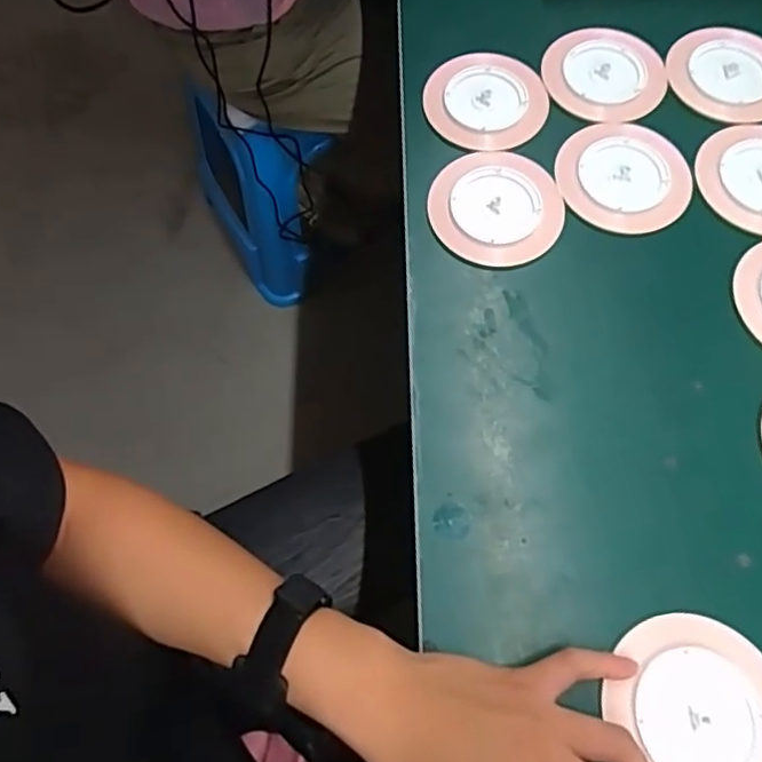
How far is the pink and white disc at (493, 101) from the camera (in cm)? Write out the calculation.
Edges: (422, 101), (549, 101)
Physical size ~ 10.7 cm
Size in pixels = 549 - 422 = 127 px
Focal length ~ 660 px
Distance = focal length * physical size / size in pixels = 660 * 10.7 / 127 = 55.6 cm
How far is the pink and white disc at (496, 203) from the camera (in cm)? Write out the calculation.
Edges: (426, 210), (565, 210)
Physical size ~ 10.7 cm
Size in pixels = 565 - 426 = 139 px
Distance = focal length * physical size / size in pixels = 660 * 10.7 / 139 = 50.8 cm
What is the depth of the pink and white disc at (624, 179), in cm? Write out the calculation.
Edges: (555, 179), (693, 179)
Physical size ~ 10.7 cm
Size in pixels = 693 - 555 = 138 px
Distance = focal length * physical size / size in pixels = 660 * 10.7 / 138 = 51.2 cm
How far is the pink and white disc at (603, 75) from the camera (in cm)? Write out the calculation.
Edges: (540, 75), (665, 75)
Physical size ~ 10.6 cm
Size in pixels = 665 - 540 = 125 px
Distance = focal length * physical size / size in pixels = 660 * 10.6 / 125 = 56.0 cm
